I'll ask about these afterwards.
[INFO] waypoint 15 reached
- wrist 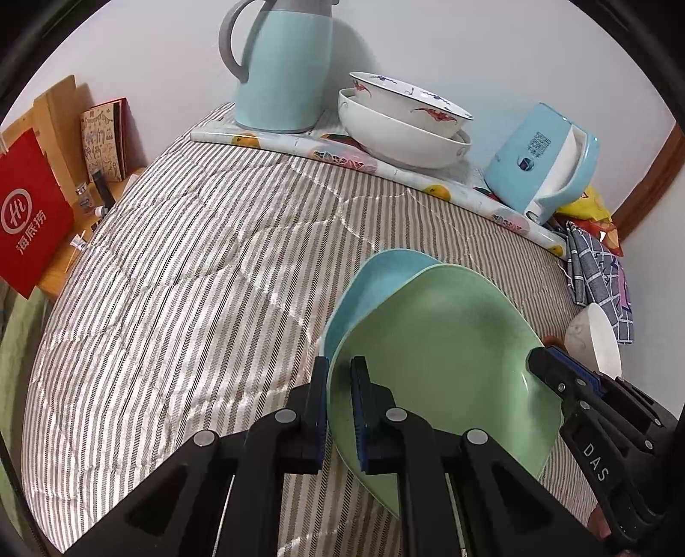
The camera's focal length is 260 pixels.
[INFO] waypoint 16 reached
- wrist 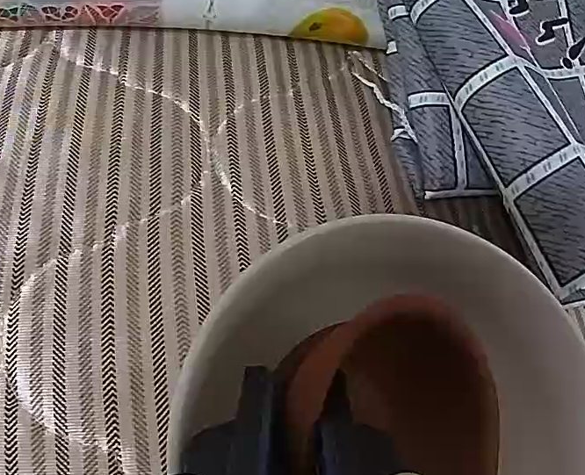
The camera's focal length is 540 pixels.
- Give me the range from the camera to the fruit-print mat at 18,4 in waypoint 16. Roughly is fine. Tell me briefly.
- Depth: 200 millimeters.
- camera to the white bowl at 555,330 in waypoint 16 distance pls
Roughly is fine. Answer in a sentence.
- The depth is 144 millimeters.
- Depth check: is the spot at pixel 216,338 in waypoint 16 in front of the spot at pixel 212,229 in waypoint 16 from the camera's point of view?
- Yes
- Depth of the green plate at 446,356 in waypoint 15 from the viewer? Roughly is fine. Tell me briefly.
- About 149 millimeters from the camera.
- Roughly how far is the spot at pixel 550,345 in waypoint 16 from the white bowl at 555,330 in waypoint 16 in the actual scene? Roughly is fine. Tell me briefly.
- About 5 millimeters apart.
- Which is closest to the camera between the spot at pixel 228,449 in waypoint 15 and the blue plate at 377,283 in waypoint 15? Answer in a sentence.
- The spot at pixel 228,449 in waypoint 15 is nearer the lens.
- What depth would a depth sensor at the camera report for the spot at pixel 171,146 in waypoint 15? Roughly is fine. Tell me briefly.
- Maybe 260 millimeters.
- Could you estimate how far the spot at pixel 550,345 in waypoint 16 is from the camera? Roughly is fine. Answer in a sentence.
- It's about 145 millimeters away.
